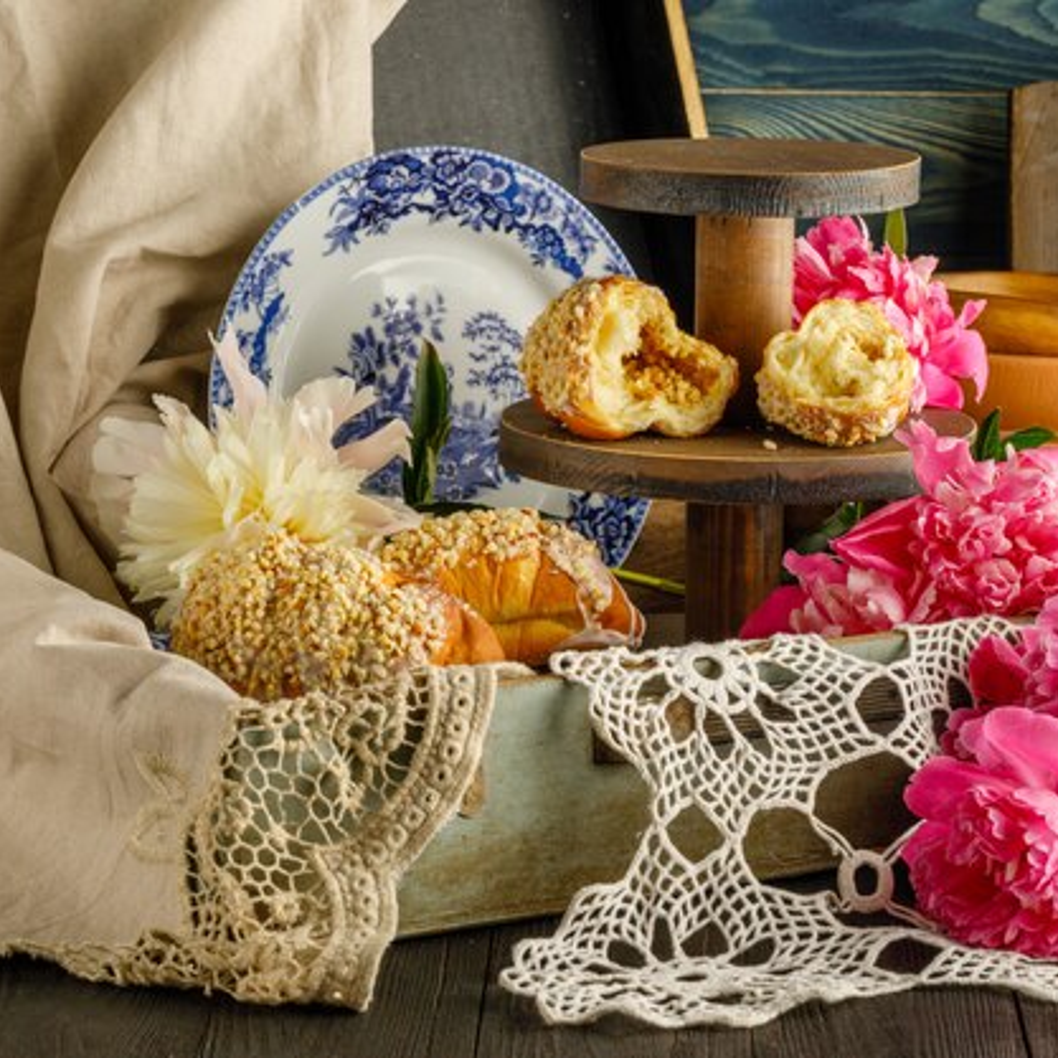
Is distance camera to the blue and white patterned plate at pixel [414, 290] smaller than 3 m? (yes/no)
yes
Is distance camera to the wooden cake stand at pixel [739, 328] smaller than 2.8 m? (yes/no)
yes
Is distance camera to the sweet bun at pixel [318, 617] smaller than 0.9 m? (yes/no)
no
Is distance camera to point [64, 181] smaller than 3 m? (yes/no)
yes
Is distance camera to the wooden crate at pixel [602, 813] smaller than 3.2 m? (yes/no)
yes
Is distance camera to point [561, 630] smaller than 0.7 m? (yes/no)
no
